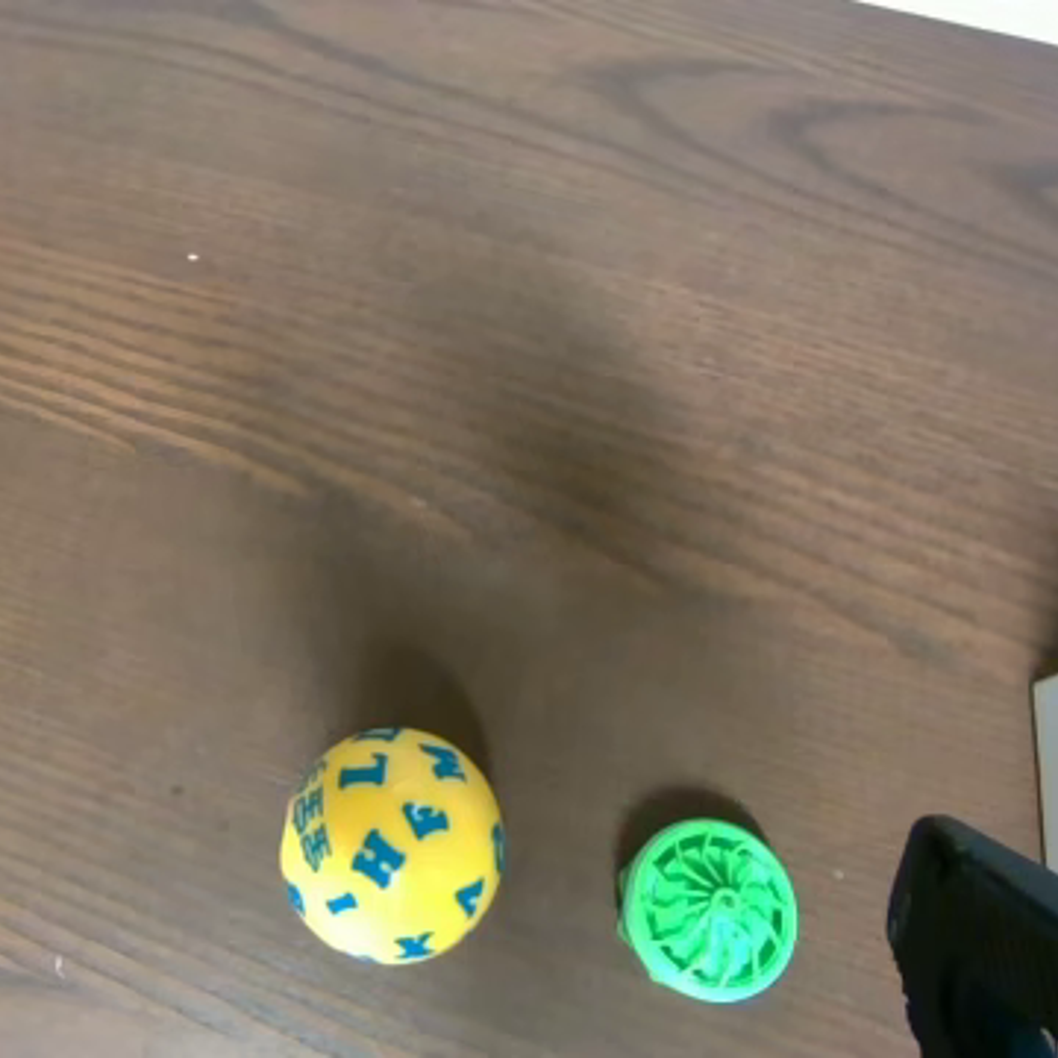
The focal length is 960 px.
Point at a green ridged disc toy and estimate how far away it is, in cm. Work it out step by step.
Pixel: (706, 903)
Edge pixels: (648, 974), (771, 852)
Apparent span = √((771 - 648)² + (974 - 852)²) = 173 px
True span ≈ 5.3 cm
Depth = focal length × true span / apparent span = 960 × 5.3 / 173 = 29.4 cm
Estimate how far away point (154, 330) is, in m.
0.390
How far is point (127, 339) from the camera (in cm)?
38.8
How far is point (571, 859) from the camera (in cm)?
31.5
